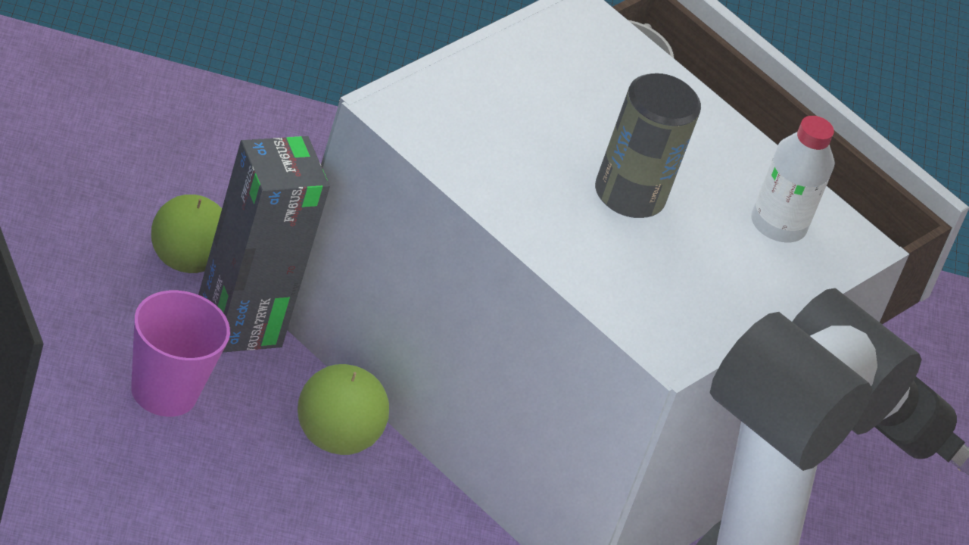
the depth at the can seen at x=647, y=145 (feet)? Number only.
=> 12
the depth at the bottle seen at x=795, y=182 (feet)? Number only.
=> 12
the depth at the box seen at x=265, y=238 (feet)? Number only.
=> 12
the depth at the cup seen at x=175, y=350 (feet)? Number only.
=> 12
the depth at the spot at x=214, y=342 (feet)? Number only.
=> 12
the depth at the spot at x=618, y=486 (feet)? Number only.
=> 12
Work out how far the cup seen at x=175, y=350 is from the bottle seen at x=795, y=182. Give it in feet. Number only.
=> 2
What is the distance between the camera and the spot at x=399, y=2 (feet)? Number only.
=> 19
